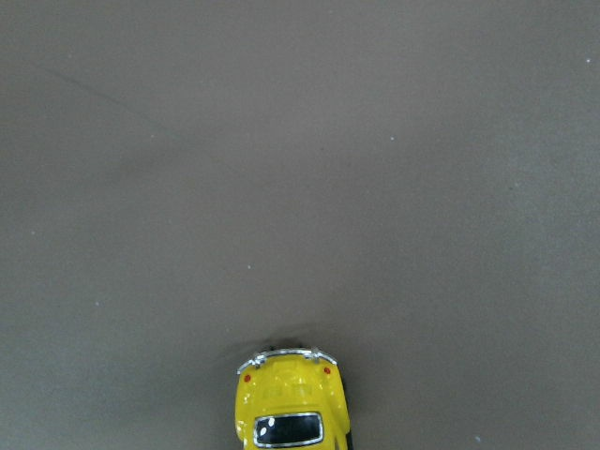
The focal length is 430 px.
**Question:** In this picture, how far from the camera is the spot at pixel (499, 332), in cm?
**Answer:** roughly 19.3 cm

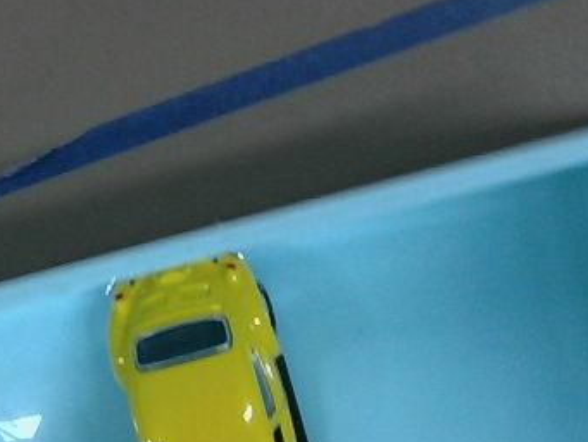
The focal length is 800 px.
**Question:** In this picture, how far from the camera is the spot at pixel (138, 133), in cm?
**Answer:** roughly 24.7 cm

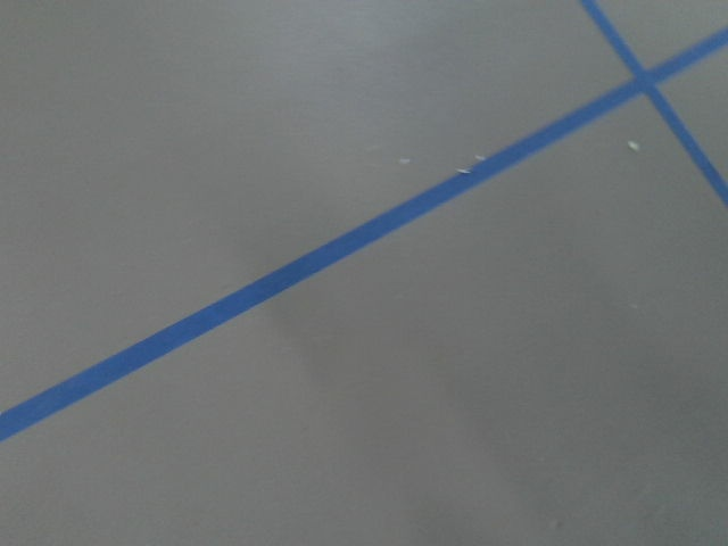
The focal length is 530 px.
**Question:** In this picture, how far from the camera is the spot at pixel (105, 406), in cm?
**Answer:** roughly 22.7 cm

